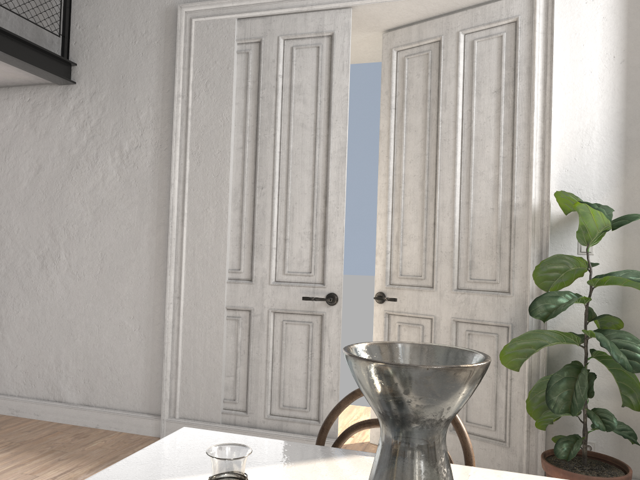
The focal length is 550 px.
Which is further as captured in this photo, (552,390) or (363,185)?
(363,185)

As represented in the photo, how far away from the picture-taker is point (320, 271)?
350 centimetres

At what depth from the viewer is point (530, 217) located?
3.09 meters

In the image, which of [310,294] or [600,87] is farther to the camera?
[310,294]

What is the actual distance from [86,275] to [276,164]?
63.7 inches

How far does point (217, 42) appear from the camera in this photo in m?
3.72

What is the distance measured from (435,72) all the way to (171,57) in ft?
5.89

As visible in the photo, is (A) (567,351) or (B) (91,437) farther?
(B) (91,437)

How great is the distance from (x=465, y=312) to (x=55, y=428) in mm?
2882

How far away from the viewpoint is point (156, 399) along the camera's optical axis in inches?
148

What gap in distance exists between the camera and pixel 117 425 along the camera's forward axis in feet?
12.5

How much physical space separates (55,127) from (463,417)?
3479 mm

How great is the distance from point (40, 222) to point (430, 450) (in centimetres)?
428

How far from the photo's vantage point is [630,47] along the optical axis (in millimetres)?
2987

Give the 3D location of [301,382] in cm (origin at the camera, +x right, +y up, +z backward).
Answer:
(-12, -87, -351)

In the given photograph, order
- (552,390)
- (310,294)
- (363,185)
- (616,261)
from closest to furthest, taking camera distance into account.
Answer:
(552,390) → (616,261) → (310,294) → (363,185)

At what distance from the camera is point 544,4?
3.12m

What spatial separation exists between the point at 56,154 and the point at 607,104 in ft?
12.0

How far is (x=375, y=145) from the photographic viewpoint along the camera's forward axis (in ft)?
143

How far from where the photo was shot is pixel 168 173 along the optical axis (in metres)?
3.80

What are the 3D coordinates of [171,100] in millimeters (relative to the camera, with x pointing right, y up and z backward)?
(-1020, 993, -3809)

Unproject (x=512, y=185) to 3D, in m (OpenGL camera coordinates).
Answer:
(1.11, 0.34, -3.21)

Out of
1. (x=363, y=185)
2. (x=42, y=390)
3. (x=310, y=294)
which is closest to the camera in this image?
(x=310, y=294)
